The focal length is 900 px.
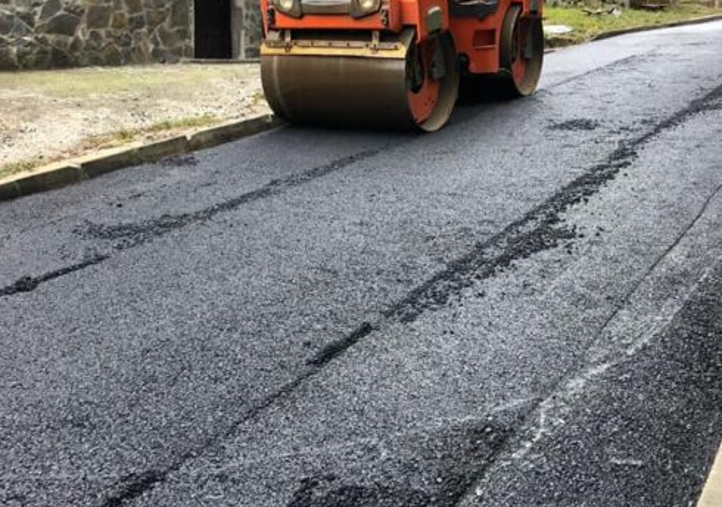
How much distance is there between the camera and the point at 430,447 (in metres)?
3.10

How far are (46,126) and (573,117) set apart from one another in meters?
4.90

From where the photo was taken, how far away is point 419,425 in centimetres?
325

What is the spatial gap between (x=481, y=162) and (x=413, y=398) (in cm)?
392

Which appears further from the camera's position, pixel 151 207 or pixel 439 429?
pixel 151 207

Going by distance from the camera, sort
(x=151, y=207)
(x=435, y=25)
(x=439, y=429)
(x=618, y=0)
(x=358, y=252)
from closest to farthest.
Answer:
(x=439, y=429) < (x=358, y=252) < (x=151, y=207) < (x=435, y=25) < (x=618, y=0)

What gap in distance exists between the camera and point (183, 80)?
1119 cm

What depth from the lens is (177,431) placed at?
3303mm

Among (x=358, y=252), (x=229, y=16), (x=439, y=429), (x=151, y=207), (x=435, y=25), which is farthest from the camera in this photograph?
(x=229, y=16)

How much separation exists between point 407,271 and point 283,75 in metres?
3.87

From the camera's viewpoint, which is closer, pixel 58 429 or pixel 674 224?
pixel 58 429

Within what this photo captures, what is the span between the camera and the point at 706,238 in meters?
5.00

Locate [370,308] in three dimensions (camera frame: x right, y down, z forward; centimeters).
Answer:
(5, 26, 432)

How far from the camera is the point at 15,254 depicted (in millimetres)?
5500

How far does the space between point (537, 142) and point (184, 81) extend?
5.07 metres

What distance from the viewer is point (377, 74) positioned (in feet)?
25.1

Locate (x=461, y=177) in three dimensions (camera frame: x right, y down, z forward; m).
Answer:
(0.75, -0.56, 6.65)

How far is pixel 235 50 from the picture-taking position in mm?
15848

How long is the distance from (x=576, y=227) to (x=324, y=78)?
3.35 m

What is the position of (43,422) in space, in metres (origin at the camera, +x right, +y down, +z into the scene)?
(-1.16, 0.62, 3.42)

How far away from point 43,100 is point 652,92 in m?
6.39

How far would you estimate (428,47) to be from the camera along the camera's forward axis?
834 centimetres

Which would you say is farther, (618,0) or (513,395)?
(618,0)
